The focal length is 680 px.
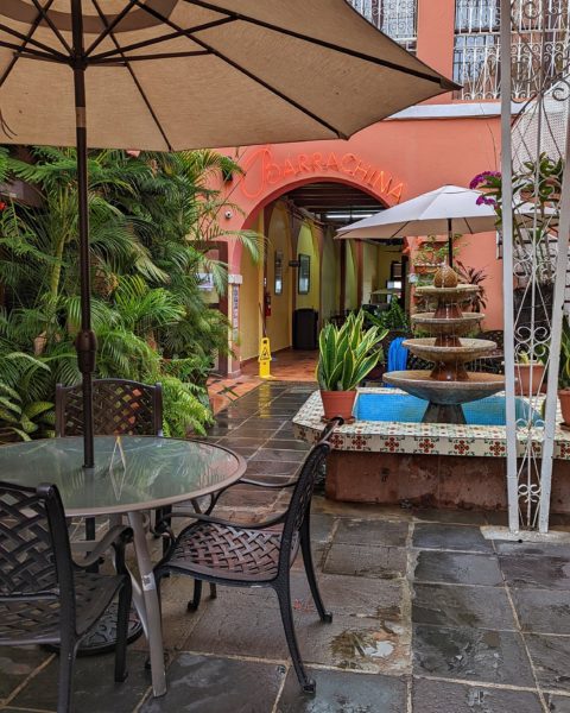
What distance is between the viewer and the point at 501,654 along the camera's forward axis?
2.31 m

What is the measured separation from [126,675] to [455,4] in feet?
28.4

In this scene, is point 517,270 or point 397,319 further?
point 397,319

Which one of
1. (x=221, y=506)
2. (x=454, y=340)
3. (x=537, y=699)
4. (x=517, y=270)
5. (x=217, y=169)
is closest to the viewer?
(x=537, y=699)

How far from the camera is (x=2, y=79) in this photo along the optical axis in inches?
107

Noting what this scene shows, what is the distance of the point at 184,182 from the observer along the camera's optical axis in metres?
6.03

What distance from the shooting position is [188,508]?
385cm

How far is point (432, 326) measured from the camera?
4711 millimetres

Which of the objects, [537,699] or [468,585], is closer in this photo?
[537,699]

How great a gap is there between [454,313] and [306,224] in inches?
423

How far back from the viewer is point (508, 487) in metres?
3.46

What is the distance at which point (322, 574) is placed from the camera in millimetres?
2979

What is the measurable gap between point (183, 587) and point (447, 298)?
2.77 m

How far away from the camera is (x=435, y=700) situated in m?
2.04

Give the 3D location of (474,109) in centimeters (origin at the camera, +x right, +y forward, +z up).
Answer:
(232, 837, 302)

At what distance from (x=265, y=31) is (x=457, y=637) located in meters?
2.21

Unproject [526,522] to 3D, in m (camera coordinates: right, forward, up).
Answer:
(1.28, 3.60, -0.87)

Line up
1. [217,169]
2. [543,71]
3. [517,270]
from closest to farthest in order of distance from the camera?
[543,71], [517,270], [217,169]

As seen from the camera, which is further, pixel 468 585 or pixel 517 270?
pixel 517 270

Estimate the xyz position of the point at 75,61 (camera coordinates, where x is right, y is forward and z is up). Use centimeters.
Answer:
(-69, 226, 98)

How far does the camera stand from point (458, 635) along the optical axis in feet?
7.98

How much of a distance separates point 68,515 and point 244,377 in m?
7.94

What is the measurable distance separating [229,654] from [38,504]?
1.05 metres
